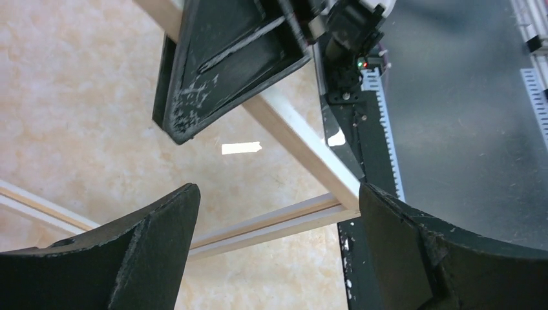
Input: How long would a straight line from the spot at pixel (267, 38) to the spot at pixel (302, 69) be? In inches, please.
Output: Around 16.4 in.
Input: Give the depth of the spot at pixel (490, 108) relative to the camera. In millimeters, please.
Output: Roughly 575 mm from the viewpoint.
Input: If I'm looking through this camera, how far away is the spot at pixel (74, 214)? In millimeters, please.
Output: Close to 391 mm.
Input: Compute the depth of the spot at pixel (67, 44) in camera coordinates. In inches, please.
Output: That's 19.1 in.
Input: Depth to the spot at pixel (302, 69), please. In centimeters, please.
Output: That's 54.0 cm.
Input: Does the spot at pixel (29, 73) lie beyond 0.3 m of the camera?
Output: yes
